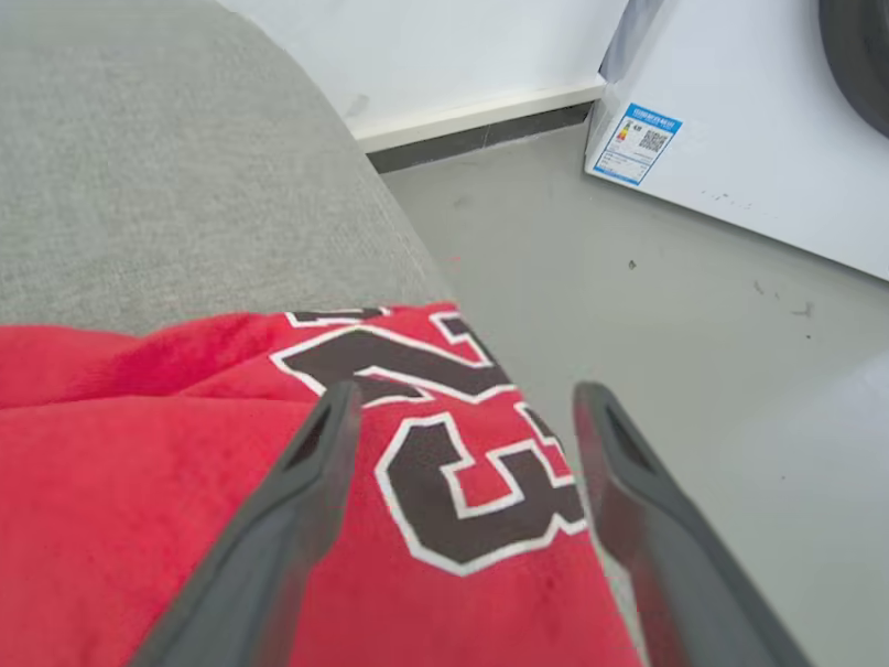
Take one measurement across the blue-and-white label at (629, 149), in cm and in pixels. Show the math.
Real span ≈ 11.8 cm
Edge pixels: (608, 179), (657, 112)
Span in the image = √((657 − 608)² + (179 − 112)²) = 83 px
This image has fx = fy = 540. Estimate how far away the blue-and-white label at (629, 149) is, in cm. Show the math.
Depth = focal length × real span ÷ span in the image = 540 × 11.8 ÷ 83 = 76.8 cm
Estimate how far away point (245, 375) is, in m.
0.148
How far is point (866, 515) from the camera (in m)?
0.730
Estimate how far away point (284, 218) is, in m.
0.211
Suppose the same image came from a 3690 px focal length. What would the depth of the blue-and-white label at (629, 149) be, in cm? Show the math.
Depth = focal length × real span ÷ span in the image = 3690 × 11.8 ÷ 83 = 524.6 cm
